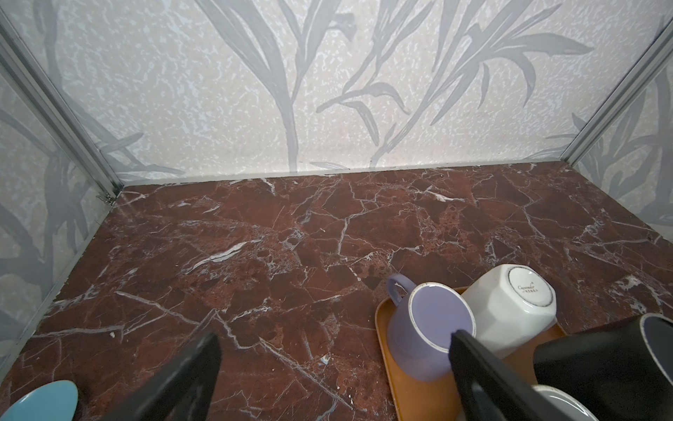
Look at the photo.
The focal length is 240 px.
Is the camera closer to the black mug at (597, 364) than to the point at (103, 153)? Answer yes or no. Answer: yes
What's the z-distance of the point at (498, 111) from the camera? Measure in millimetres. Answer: 581 mm
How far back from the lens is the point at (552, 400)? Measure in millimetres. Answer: 195 mm
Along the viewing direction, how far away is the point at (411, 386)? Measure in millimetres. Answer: 291 mm
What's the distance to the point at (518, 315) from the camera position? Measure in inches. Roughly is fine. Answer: 10 in
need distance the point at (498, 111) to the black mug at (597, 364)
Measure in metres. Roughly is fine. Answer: 0.54 m
